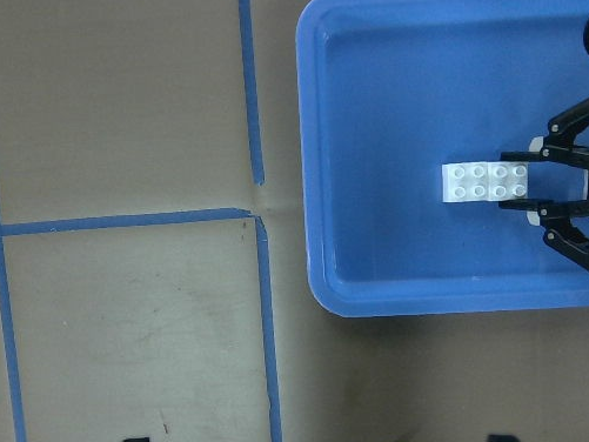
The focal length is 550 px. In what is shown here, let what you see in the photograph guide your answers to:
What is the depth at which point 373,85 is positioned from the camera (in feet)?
1.556

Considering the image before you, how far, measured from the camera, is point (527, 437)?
1.611ft

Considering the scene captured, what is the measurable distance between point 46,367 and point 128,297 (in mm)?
103

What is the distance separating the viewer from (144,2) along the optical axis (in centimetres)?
47.4

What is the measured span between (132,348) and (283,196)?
196 mm

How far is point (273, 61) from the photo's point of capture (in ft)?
1.561

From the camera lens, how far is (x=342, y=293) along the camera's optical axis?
0.467 meters

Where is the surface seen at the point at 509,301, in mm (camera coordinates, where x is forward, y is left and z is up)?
(454, -178, -67)

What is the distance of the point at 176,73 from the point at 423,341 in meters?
0.321

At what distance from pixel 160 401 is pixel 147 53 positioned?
12.30 inches

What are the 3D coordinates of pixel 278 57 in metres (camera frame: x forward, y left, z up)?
(0.476, 0.014, 0.141)

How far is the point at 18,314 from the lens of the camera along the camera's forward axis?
491 millimetres

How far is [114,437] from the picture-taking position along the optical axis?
0.496 m

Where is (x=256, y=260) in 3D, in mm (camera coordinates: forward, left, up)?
(485, 34, -35)

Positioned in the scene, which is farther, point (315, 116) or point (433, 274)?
point (433, 274)

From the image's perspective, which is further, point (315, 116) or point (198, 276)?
point (198, 276)

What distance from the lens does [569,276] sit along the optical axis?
47.8 cm

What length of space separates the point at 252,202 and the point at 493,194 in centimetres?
20.3

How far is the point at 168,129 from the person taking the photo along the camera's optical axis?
48.0 centimetres

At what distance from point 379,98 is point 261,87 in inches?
4.00
